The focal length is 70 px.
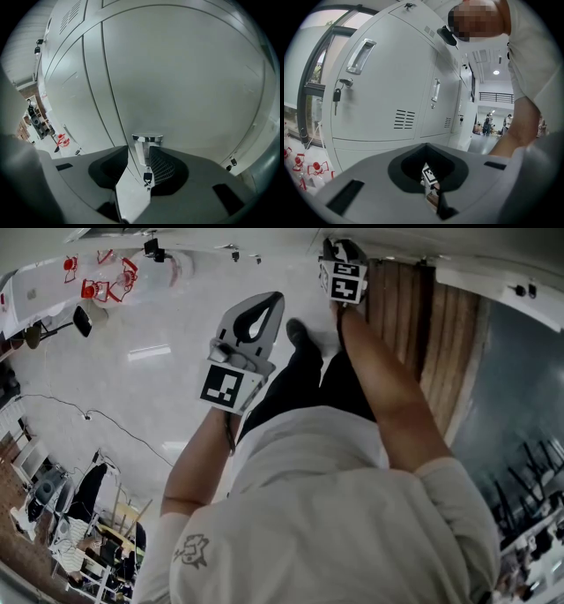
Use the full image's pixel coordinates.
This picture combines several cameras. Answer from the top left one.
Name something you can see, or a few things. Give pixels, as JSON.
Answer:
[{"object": "grey locker door", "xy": [184, 79]}, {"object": "small key", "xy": [148, 177]}]

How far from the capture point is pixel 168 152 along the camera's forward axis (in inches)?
2.64
